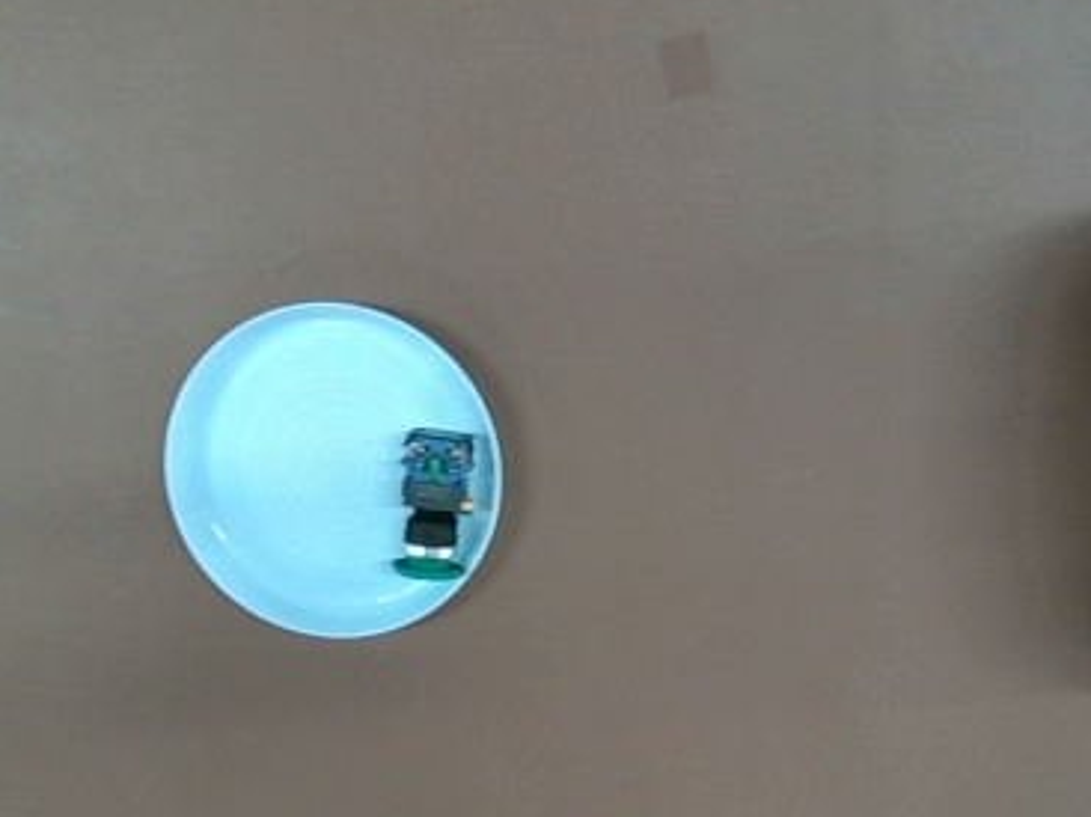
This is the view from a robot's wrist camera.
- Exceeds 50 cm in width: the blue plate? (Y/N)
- N
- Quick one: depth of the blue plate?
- 64.0 cm
